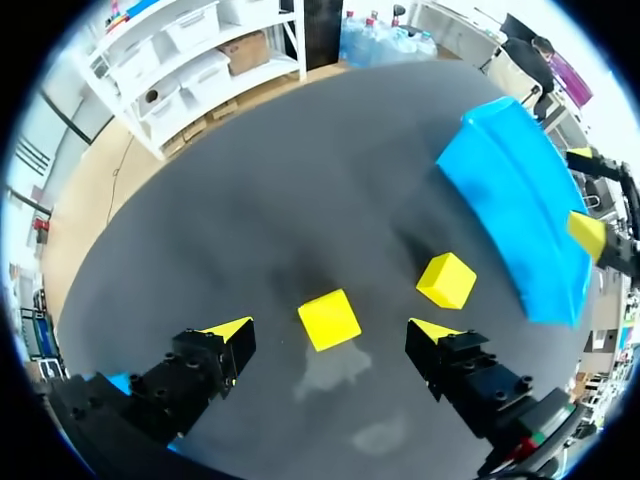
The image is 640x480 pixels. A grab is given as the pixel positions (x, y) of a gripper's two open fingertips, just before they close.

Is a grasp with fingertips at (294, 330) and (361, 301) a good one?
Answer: Yes

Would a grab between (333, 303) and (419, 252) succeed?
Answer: No

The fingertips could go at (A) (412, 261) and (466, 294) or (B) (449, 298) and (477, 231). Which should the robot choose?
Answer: A

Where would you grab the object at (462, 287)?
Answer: [[420, 323], [455, 247]]

